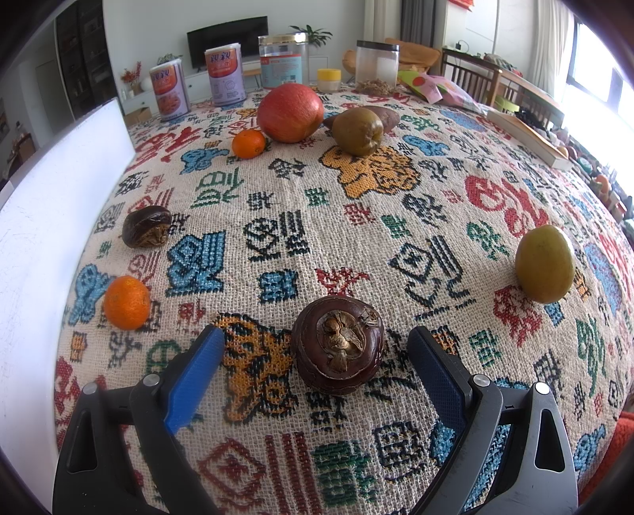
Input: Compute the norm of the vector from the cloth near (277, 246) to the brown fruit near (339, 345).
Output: 0.083 m
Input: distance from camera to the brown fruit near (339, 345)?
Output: 0.087 m
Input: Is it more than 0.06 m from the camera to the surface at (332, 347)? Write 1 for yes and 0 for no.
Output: 1
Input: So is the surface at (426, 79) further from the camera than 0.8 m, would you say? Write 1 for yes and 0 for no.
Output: 0
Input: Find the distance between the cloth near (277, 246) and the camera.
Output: 0.151 m
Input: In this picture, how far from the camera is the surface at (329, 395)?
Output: 0.098 m
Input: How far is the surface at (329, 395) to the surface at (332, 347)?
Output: 0.029 m
